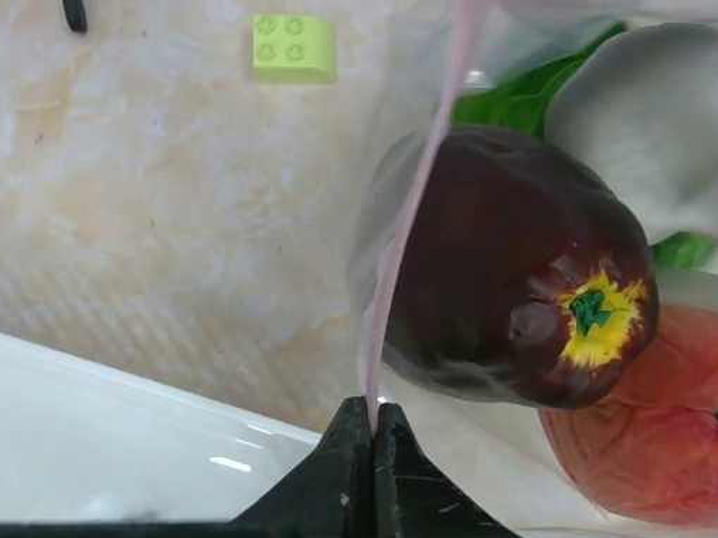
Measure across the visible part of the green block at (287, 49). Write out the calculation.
Actual size ≈ 4.9 cm
Edges: (252, 49), (336, 49)
Apparent size = 336 - 252 = 84 px
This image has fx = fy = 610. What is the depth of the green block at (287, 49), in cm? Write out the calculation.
Distance from the camera = focal length * actual size / apparent size = 610 * 4.9 / 84 = 35.6 cm
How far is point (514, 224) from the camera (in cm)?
13.2
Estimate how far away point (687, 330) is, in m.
0.163
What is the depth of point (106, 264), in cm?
34.7
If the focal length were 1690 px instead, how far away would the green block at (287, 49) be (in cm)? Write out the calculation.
Distance from the camera = focal length * actual size / apparent size = 1690 * 4.9 / 84 = 98.6 cm
